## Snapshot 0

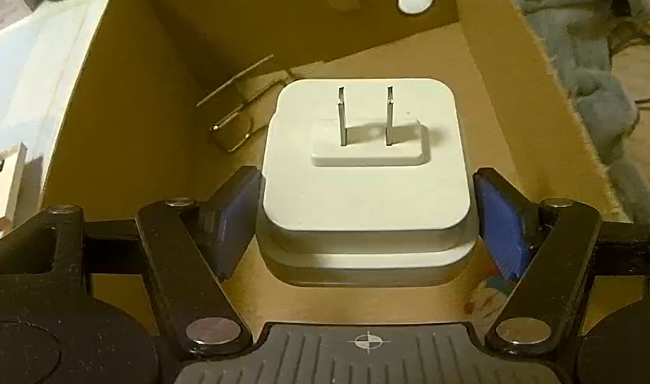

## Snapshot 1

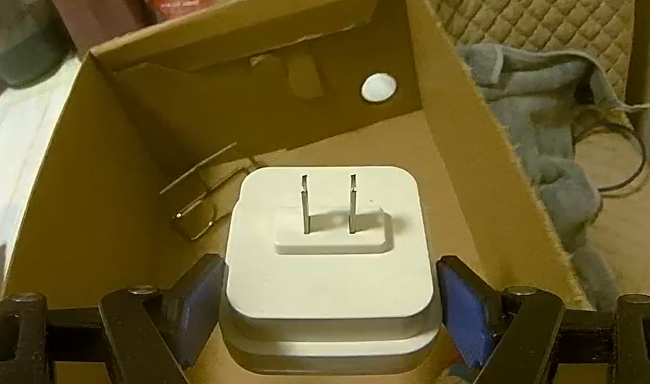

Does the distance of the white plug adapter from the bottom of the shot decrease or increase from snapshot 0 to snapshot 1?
Decrease
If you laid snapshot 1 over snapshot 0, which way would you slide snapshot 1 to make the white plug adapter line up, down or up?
Up
